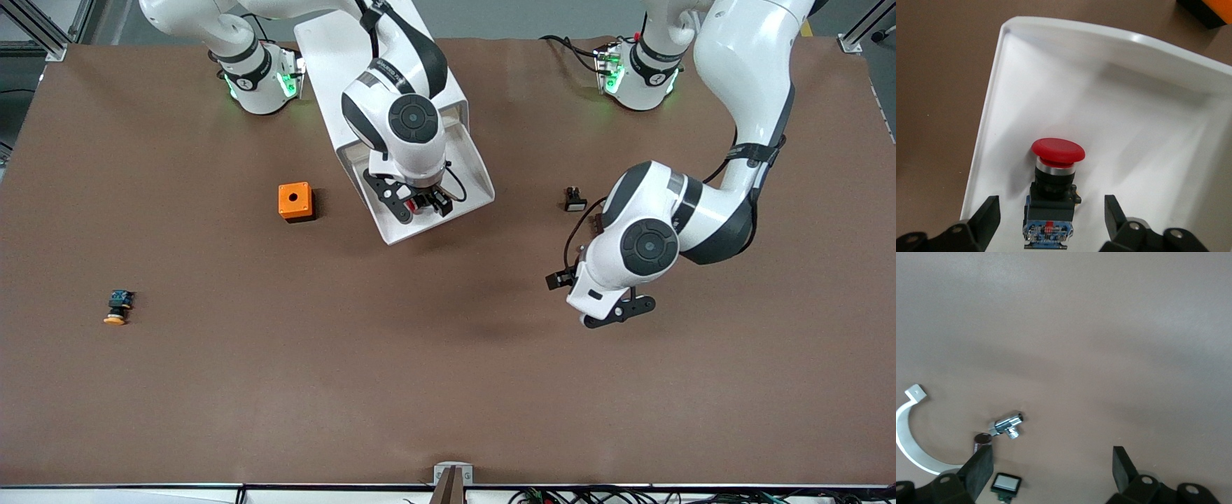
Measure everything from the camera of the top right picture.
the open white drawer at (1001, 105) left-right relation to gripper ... left
